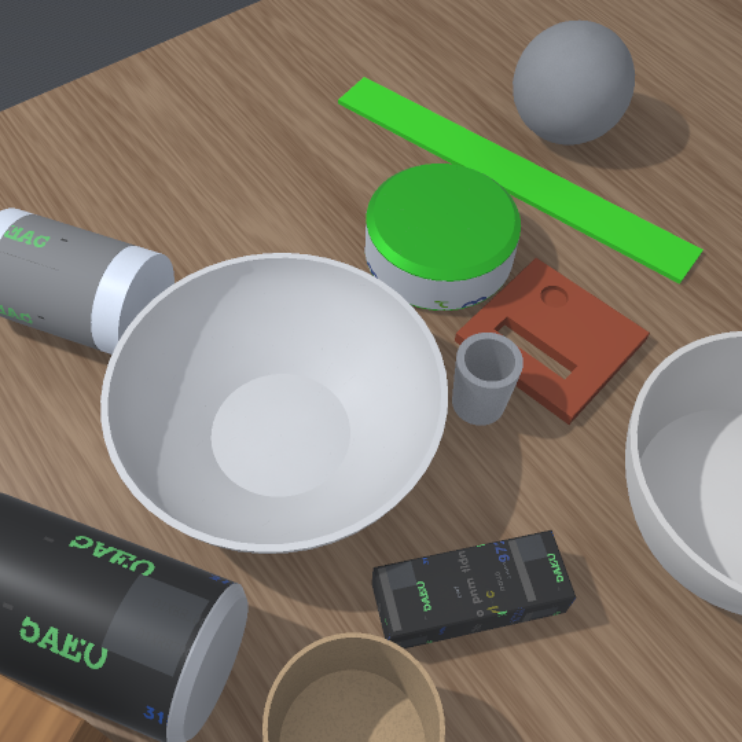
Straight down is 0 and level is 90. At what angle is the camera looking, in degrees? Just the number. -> 32
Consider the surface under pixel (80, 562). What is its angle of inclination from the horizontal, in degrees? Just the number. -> 20
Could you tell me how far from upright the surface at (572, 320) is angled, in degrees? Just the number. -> 90
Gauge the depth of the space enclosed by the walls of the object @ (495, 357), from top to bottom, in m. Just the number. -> 0.037
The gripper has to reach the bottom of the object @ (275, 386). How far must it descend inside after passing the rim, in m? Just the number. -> 0.045
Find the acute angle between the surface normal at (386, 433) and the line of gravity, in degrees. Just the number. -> 40
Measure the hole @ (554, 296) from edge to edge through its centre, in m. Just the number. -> 0.015
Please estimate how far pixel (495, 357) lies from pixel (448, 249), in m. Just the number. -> 0.067
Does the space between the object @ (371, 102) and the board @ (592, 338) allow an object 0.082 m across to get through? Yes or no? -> No
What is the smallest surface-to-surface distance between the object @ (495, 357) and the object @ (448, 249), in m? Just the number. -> 0.041
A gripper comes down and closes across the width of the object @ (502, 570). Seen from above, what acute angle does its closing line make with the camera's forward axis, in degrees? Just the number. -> 13
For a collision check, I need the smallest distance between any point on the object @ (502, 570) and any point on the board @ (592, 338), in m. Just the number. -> 0.069
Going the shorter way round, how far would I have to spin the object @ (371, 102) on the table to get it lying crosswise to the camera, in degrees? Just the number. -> 36
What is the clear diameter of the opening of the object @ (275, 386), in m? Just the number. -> 0.152
